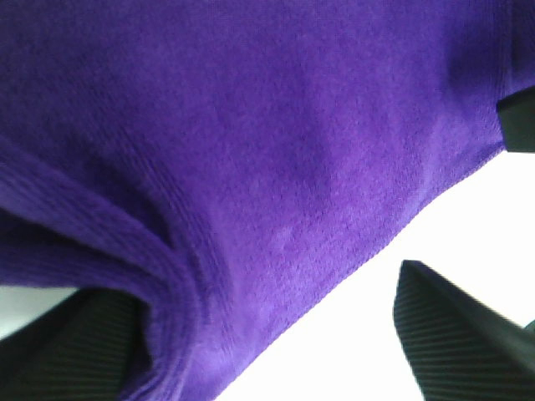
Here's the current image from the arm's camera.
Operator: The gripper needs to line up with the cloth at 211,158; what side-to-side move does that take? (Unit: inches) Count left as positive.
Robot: +0.6
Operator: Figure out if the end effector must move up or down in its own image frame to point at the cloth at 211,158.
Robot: up
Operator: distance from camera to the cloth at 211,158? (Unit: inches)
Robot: 4.3
